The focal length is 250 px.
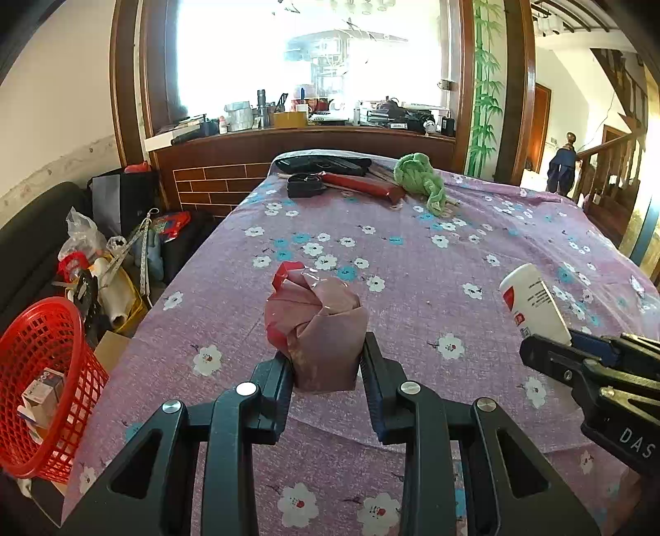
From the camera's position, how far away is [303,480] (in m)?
0.105

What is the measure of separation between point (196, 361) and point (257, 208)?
262 mm

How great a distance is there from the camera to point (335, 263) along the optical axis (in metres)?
0.263

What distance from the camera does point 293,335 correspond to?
93 mm

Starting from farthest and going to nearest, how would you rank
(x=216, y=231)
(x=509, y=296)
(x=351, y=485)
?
(x=216, y=231)
(x=509, y=296)
(x=351, y=485)

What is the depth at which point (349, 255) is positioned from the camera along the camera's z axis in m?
0.275

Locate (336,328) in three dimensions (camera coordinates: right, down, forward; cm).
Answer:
(0.3, 2.0, 9.2)

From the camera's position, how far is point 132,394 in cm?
13.0

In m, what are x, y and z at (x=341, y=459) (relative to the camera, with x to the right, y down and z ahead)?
(0.007, 0.104, 0.116)

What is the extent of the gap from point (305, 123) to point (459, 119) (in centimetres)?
50.6

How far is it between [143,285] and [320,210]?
57.9 cm

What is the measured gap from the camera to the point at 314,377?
0.310 feet

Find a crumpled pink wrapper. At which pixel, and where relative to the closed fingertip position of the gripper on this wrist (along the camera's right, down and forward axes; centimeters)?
(317, 330), offset (-0.4, -1.5, -4.0)

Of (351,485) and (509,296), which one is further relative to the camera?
(509,296)

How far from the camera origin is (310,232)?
317 mm

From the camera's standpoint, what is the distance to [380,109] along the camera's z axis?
702mm

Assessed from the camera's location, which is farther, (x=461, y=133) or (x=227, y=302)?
(x=461, y=133)

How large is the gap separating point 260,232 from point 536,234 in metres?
0.463
